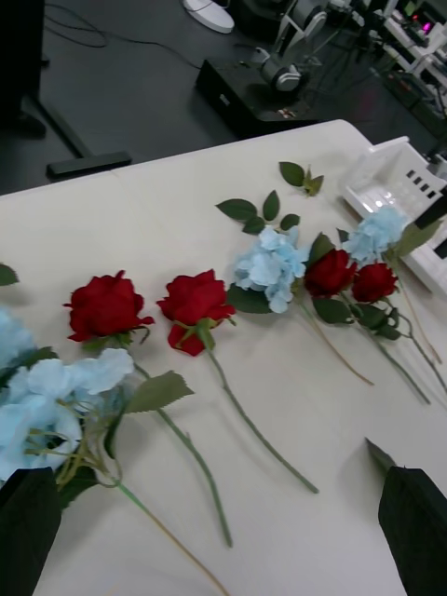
| less depth (the spot at (x=379, y=448) vs the spot at (x=134, y=64)) | The spot at (x=379, y=448). |
| the spot at (x=375, y=226) vs the spot at (x=139, y=258) farther | The spot at (x=375, y=226). |
| sensor-to-spot at (x=315, y=494) distance | 430 millimeters. |
| the spot at (x=333, y=474)/the spot at (x=303, y=85) farther from lens | The spot at (x=303, y=85). |
| the spot at (x=333, y=474) / the spot at (x=315, y=494) distance | 41 millimeters. |
